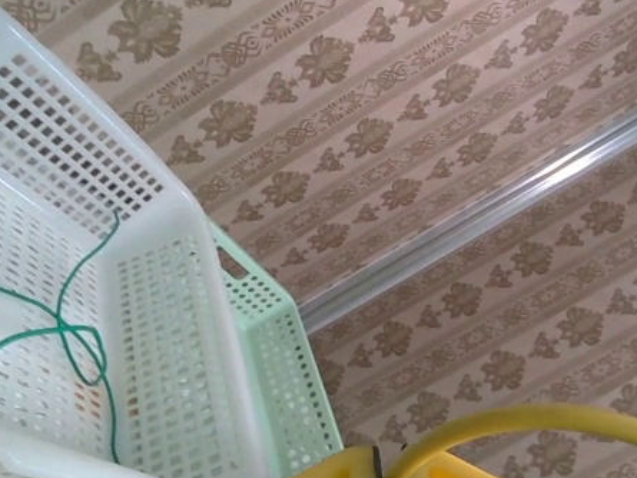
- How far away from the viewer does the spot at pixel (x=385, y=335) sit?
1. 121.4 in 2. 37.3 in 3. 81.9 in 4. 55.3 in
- 2
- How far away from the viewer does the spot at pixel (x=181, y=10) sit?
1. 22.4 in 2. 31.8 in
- 1
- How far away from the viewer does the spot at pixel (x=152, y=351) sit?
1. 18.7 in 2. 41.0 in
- 1
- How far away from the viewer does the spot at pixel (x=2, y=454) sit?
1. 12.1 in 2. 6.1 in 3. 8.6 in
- 3
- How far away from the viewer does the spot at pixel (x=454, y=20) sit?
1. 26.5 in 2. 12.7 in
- 1
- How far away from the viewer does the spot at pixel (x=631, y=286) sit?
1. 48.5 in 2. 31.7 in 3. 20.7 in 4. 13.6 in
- 2
